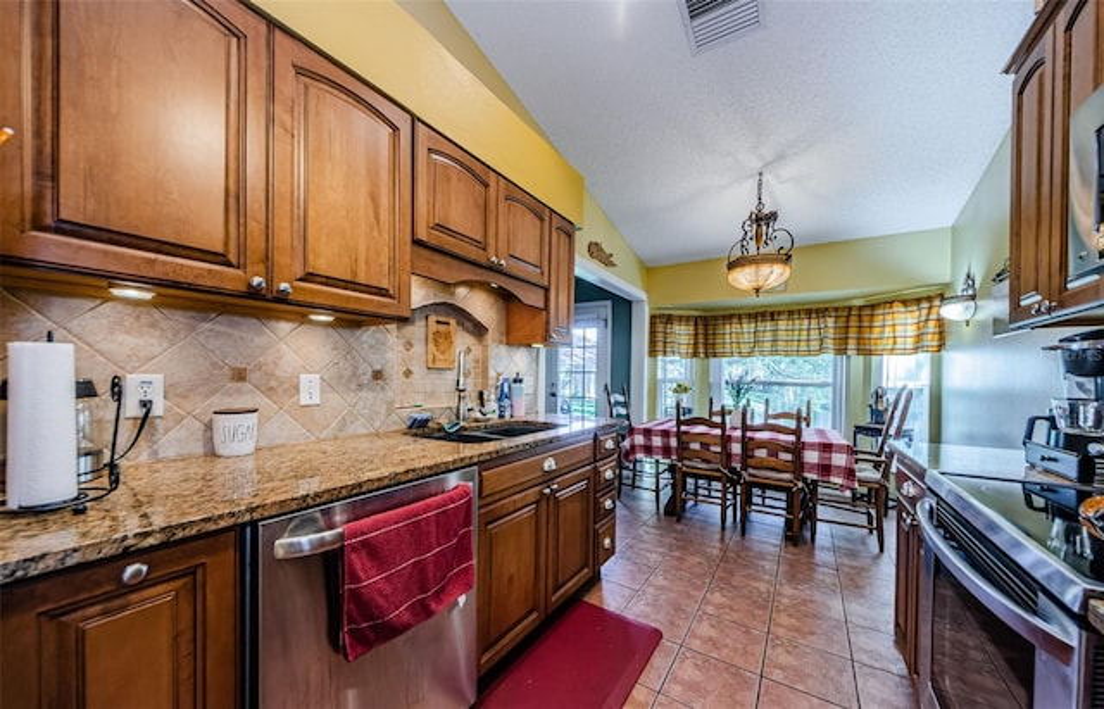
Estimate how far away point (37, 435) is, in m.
0.761
